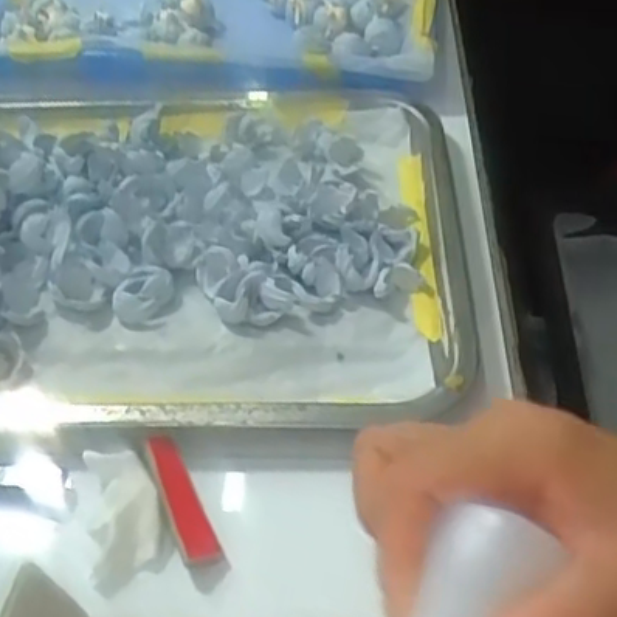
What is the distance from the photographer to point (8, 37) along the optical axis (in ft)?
2.08

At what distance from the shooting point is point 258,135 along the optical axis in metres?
0.56

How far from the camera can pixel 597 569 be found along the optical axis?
23.0 centimetres

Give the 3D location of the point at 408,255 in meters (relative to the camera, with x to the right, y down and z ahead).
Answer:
(0.053, -0.028, 0.477)

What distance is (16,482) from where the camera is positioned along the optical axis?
389mm

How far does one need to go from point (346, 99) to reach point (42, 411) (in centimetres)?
28.1

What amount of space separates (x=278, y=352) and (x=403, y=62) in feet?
0.77

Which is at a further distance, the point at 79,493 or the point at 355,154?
the point at 355,154

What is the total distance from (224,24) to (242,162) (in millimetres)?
173

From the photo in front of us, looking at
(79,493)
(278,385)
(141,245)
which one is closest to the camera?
(79,493)

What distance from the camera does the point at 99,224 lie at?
0.48 meters

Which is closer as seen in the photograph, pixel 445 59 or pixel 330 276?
pixel 330 276

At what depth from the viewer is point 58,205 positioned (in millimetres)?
487

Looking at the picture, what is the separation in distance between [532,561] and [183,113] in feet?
1.38

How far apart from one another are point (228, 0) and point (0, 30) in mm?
166

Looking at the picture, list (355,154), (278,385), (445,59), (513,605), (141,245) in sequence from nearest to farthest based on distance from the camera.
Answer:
(513,605), (278,385), (141,245), (355,154), (445,59)

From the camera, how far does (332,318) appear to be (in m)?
0.45

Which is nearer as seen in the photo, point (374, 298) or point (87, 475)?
point (87, 475)

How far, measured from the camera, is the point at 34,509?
1.250 ft

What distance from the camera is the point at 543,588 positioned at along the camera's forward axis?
226 millimetres

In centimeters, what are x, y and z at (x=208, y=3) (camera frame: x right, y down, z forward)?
(-7.4, -22.5, 66.3)

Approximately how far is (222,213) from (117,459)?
0.17 metres

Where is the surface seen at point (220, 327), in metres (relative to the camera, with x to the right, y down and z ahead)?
(-0.044, 0.010, 0.448)
